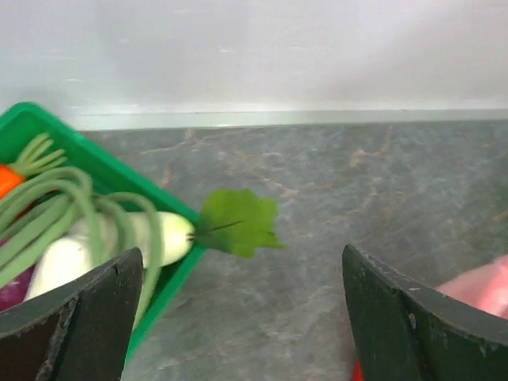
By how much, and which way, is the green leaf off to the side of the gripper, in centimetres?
left by 0.8

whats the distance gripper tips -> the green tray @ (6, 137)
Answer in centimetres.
35.4

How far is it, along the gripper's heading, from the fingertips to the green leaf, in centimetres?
13.8

